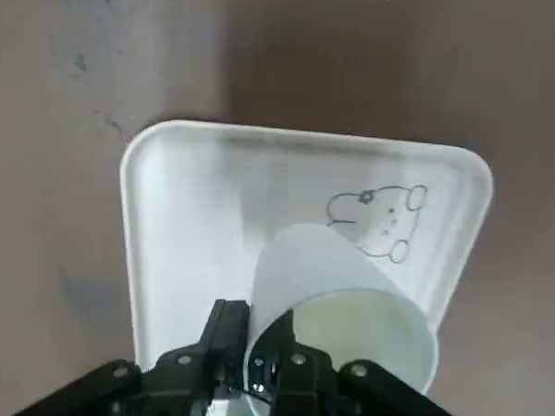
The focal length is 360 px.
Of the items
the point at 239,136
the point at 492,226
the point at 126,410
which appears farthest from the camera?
the point at 492,226

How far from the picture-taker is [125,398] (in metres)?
0.09

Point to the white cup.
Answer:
(333, 300)

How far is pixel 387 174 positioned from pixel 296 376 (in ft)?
0.50

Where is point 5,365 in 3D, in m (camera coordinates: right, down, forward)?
(-0.204, 0.118, 0.263)

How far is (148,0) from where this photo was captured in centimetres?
16.7

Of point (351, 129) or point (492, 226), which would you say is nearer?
point (351, 129)

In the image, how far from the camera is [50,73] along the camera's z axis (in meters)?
0.18

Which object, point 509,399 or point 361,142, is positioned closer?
point 361,142

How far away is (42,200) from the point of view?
8.18 inches

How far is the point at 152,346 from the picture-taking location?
0.27m

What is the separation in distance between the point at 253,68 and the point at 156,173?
8.0 cm

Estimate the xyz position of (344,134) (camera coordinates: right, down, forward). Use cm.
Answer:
(3.8, -4.2, 20.5)

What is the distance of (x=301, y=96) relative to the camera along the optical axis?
0.19 meters

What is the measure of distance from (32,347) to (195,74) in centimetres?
23.2

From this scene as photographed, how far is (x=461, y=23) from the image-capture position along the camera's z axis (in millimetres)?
182

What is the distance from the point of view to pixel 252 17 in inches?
6.84

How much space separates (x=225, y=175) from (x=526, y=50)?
17.9 cm
